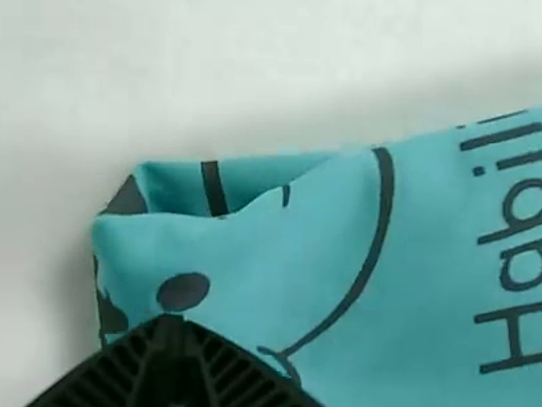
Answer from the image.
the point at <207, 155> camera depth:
16.0 cm
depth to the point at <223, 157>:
16.1 cm
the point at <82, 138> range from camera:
15.6 cm
